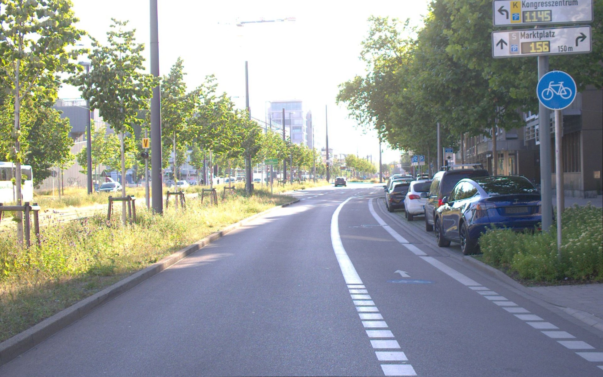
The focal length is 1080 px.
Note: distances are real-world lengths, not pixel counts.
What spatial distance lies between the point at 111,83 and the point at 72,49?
350 inches

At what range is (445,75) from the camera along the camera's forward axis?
38.5 metres

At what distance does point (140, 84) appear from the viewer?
27041 millimetres

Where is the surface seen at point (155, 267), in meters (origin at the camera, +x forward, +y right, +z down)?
(16.90, -2.26, 1.29)

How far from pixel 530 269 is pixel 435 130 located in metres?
41.0

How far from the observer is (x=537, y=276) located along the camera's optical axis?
1647cm

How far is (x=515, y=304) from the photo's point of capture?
43.7 feet

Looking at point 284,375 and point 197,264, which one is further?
point 197,264

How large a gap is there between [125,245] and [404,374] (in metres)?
11.7

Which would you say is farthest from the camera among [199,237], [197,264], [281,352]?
[199,237]

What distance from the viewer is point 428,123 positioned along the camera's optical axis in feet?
190

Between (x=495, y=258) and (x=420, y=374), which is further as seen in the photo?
(x=495, y=258)

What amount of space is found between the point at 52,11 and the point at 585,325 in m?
9.66

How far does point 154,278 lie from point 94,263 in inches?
40.5

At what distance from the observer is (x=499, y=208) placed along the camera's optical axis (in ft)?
71.6

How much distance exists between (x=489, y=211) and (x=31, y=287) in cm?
1112

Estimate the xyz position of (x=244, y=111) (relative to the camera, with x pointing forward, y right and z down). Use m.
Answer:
(59.44, -3.02, -4.00)

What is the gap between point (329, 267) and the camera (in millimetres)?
19047

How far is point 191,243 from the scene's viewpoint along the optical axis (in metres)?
23.3

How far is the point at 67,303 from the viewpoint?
38.7ft

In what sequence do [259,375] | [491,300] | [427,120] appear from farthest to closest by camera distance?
[427,120], [491,300], [259,375]

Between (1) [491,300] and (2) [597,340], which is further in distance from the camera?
(1) [491,300]

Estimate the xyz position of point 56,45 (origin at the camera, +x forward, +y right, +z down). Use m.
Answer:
(17.40, -3.93, -2.24)
